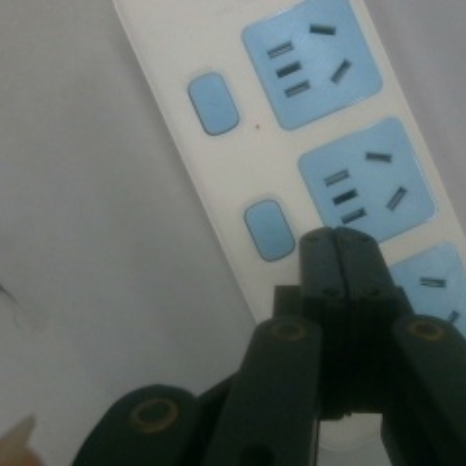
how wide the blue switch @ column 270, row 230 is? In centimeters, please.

1.1 cm

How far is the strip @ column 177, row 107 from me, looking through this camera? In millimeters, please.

128 mm

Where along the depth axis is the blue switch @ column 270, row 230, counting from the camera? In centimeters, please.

13.0 cm

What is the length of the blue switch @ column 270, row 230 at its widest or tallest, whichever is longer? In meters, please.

0.018 m

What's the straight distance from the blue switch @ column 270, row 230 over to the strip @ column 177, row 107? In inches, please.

1.8 in

